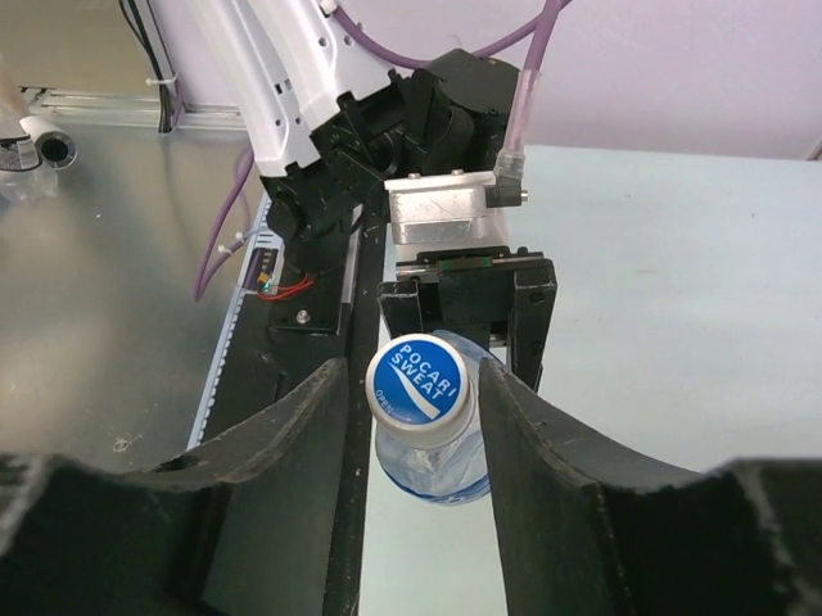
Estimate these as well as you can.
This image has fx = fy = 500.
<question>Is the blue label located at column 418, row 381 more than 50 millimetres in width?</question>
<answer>no</answer>
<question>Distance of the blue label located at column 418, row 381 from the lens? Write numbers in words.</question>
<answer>one hundred thirty-eight millimetres</answer>
